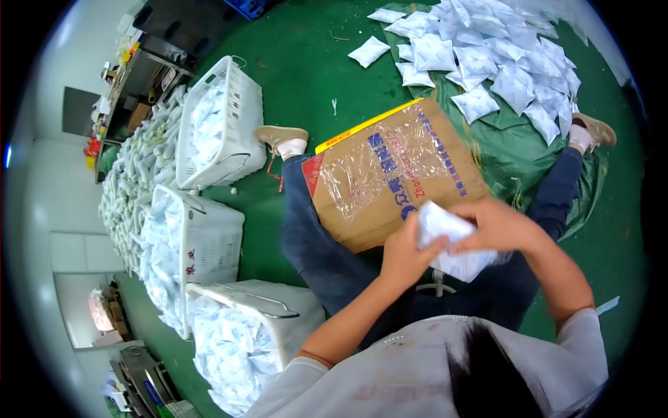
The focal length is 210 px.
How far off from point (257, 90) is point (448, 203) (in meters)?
1.038

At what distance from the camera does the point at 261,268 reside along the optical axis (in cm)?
90.1

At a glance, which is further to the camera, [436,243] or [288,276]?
[288,276]

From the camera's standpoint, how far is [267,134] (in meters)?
0.826

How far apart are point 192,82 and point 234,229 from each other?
6.012ft

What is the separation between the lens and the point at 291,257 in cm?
54.5

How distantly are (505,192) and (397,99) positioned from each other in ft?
1.686

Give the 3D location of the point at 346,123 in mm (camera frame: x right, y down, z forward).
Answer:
(62, -324, 797)

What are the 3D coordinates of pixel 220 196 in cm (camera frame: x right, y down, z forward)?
(-63.1, -5.4, 111.3)

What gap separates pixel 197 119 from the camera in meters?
0.825

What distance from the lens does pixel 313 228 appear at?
55.2 cm

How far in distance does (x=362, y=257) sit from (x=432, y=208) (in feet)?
0.881

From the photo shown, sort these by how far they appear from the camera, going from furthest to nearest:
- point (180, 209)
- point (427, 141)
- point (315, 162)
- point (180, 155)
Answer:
point (180, 155)
point (180, 209)
point (315, 162)
point (427, 141)

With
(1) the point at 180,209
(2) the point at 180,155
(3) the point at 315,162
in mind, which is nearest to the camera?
(3) the point at 315,162

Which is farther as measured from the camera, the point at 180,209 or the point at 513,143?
the point at 180,209

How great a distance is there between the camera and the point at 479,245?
243 millimetres

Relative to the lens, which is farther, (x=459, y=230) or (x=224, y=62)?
(x=224, y=62)

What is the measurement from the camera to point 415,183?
48.6cm

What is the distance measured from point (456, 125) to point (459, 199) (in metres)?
0.325

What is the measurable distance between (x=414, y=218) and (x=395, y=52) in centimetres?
78.4

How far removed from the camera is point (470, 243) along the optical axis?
0.824 ft

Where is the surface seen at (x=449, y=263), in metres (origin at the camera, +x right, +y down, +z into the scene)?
(0.189, 0.092, 0.296)

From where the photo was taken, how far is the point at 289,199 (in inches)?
26.30
